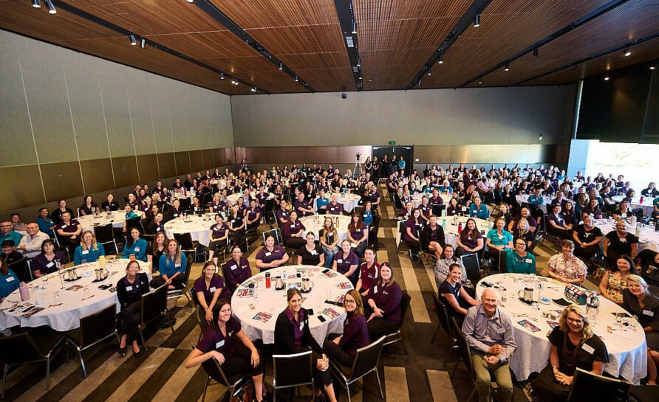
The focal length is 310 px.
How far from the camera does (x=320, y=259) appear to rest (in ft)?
20.2

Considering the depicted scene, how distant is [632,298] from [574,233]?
13.0 ft

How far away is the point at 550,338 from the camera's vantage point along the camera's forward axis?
3.59m

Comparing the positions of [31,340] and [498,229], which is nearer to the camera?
[31,340]

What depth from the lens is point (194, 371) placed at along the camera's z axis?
459cm

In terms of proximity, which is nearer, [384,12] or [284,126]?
[384,12]

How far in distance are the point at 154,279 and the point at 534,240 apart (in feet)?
27.2

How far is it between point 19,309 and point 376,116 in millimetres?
18858

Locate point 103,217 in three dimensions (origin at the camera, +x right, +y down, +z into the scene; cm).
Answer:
(-697, 50, 946)

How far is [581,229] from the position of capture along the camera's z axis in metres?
7.55

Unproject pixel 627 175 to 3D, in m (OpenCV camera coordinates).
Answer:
(16.29, -1.44, 16.59)

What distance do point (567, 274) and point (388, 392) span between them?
372cm

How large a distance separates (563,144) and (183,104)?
72.6 ft

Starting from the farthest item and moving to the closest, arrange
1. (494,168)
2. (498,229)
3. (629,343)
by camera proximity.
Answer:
(494,168), (498,229), (629,343)

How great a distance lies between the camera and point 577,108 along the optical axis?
1713 centimetres

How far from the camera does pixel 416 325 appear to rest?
5476mm

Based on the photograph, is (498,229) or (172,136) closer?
(498,229)

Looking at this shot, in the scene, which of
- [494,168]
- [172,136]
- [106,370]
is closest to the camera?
[106,370]

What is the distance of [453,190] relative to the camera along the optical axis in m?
14.0

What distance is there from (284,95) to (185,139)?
7437 millimetres

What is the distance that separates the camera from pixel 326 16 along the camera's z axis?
7048mm

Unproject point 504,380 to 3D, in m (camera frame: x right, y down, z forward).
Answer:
(2.02, 2.08, 3.59)

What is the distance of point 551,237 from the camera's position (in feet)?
32.8
